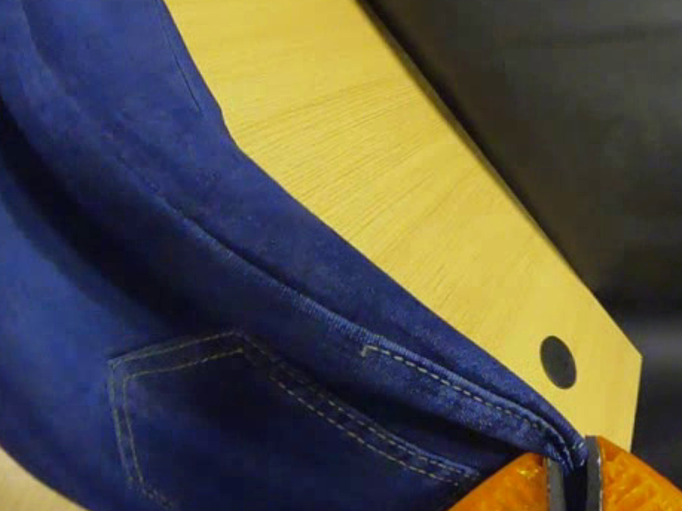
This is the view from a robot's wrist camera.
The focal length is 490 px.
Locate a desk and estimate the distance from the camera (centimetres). [339, 140], 38.7 cm
